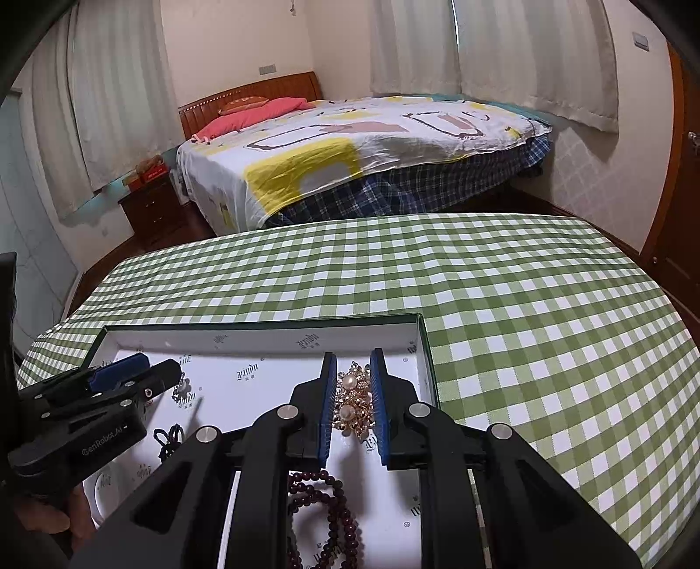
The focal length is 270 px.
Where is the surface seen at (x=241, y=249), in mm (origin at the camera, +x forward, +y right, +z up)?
(365, -165, 64)

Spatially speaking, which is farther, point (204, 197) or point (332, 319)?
point (204, 197)

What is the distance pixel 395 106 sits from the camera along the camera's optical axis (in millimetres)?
1028

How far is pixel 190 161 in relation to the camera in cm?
109.2

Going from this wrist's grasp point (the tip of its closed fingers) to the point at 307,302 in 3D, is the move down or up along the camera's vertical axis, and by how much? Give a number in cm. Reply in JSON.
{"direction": "up", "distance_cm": 2.8}

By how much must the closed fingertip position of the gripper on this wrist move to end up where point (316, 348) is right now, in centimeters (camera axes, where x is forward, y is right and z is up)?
(5.7, -2.8, -0.2)

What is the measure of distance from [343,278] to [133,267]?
1.497ft

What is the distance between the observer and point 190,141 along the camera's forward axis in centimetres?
158.4

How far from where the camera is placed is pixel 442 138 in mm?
593

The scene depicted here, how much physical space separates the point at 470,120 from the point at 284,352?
39.98 inches

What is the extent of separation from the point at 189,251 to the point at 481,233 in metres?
0.448

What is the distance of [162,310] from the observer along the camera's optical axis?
265 mm

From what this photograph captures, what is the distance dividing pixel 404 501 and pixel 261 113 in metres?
2.156

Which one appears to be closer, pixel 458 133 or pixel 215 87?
pixel 458 133

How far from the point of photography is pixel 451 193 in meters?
0.699

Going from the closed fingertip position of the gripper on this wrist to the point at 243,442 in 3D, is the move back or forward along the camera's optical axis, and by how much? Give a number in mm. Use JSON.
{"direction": "back", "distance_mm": 62}

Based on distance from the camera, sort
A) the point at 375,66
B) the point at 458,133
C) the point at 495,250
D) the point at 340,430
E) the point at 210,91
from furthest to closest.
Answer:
the point at 210,91 → the point at 375,66 → the point at 458,133 → the point at 495,250 → the point at 340,430

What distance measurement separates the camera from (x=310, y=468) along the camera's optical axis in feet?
0.206

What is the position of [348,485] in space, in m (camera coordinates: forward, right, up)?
(0.122, -0.003, -0.107)

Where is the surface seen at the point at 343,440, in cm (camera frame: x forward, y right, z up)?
(14.3, -0.7, -8.8)

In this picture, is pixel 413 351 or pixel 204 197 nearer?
pixel 413 351

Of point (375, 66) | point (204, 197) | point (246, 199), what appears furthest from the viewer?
point (375, 66)

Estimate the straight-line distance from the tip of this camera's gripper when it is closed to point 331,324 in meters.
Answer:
0.050

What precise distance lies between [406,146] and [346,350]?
511mm

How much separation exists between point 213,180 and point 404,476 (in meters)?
0.702

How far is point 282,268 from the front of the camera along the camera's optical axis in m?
0.307

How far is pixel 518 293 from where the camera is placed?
0.210 m
